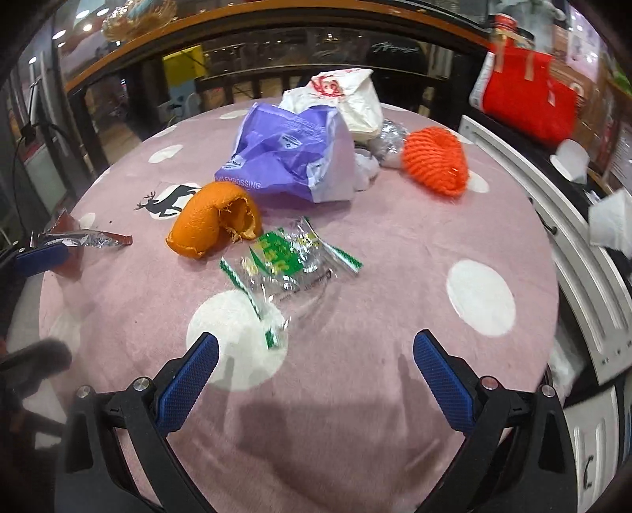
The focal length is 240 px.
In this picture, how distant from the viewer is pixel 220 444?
0.098m

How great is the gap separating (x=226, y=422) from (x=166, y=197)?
24.9 cm

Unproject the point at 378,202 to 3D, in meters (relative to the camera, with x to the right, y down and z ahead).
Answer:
(0.059, -0.061, 0.223)

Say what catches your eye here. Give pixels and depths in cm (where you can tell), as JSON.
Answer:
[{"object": "torn foil wrapper", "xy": [87, 239]}, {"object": "orange foam net", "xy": [435, 162]}, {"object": "clear green-printed wrapper", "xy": [284, 264]}, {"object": "red logo", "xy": [340, 95], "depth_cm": 23.1}, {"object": "orange peel", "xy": [215, 223], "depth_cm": 16.1}, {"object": "purple plastic bag", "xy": [284, 158], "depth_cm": 17.9}]

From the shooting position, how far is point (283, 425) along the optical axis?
10.8cm

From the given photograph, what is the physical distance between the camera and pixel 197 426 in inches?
4.04

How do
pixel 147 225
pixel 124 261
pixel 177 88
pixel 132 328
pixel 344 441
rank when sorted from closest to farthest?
pixel 344 441 < pixel 132 328 < pixel 124 261 < pixel 147 225 < pixel 177 88

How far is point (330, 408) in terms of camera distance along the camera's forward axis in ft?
0.375

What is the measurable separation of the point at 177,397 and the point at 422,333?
4.20 inches

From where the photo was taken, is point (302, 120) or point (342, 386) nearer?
point (342, 386)

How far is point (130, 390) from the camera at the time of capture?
2.25 inches

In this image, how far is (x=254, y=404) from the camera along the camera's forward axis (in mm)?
115

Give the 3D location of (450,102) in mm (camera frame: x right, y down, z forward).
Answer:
(680, -835, 888)

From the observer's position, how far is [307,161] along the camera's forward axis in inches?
6.96

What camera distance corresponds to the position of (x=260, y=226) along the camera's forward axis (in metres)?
0.183

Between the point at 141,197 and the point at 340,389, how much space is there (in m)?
0.312

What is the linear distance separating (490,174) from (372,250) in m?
0.278

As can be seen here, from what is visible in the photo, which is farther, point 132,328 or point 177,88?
point 177,88
